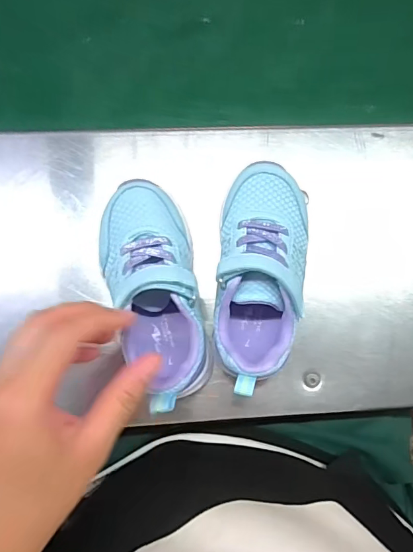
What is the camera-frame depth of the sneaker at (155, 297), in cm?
30.9
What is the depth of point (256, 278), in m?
0.286
